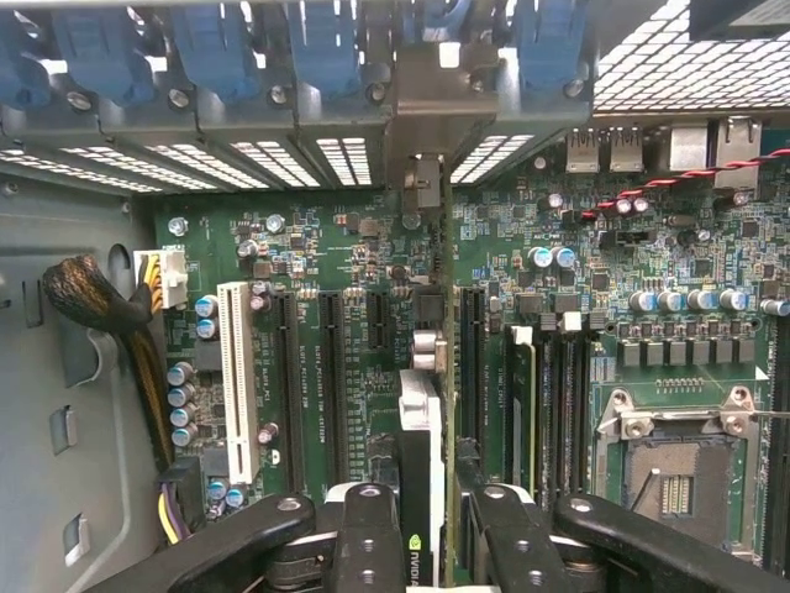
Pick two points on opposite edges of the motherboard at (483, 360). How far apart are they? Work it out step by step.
Physical span ≈ 27.5 cm
Edges: (167, 357), (775, 363)
Span in the image = √((775 - 167)² + (363 - 357)²) = 608 px
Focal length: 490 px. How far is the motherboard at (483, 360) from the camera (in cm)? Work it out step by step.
Distance = focal length × physical span / span in the image = 490 × 27.5 / 608 = 22.2 cm
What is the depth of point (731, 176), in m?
0.182
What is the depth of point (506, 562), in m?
0.079
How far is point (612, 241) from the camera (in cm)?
21.1
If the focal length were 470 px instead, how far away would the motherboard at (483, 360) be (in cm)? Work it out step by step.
Distance = focal length × physical span / span in the image = 470 × 27.5 / 608 = 21.3 cm
